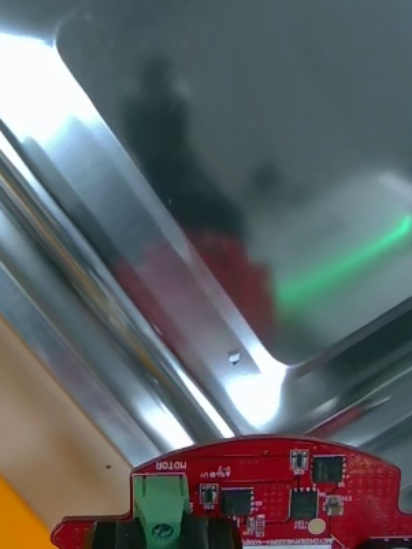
Question: Determine whether point (175, 223) is positioned at a distance of less than 50 cm from the camera. Write 1 for yes and 0 for no.
Answer: 1

Question: For the round red circuit board located at (266, 531) and point (396, 81), which is farther from the camera?
Answer: Point (396, 81)

Question: 30 cm: is point (201, 138) farther than that from the camera? Write 1 for yes and 0 for no.
Answer: 0

Question: Please tell me the depth of point (353, 431) as seen from the camera. Answer in centimetres.
Answer: ~21.4 cm

